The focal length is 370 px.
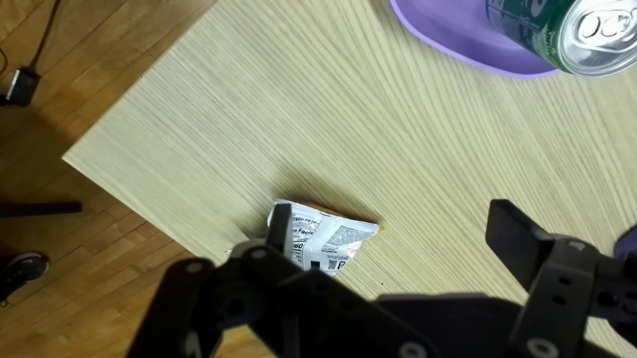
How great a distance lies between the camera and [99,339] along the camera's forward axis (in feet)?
5.635

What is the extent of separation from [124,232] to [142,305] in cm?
42.2

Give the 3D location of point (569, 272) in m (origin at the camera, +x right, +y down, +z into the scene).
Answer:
(0.066, 0.025, 0.098)

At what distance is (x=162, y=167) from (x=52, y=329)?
1839mm

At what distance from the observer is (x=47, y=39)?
3.193ft

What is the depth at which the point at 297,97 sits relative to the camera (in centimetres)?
31.3

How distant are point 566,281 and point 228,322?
3.84 inches

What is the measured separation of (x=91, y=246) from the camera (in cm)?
139.9

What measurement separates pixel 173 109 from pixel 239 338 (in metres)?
1.643

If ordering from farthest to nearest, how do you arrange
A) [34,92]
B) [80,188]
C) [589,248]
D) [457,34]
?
1. [80,188]
2. [34,92]
3. [457,34]
4. [589,248]

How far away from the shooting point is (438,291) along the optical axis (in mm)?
440

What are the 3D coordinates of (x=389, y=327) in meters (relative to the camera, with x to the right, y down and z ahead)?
(0.014, 0.031, 0.076)

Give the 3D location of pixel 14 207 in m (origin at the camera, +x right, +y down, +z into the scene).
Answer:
(-0.972, 0.091, 1.160)

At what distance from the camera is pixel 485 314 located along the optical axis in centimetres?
9.1

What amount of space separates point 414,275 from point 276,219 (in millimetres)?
326

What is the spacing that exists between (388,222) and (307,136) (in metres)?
0.130

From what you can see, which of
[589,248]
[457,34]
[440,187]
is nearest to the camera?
[589,248]

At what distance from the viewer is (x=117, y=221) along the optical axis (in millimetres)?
1330

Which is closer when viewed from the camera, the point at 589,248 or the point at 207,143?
the point at 589,248

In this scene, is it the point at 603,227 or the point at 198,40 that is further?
the point at 603,227

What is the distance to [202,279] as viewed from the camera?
102 millimetres

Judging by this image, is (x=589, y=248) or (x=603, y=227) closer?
(x=589, y=248)

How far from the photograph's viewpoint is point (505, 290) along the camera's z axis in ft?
1.437
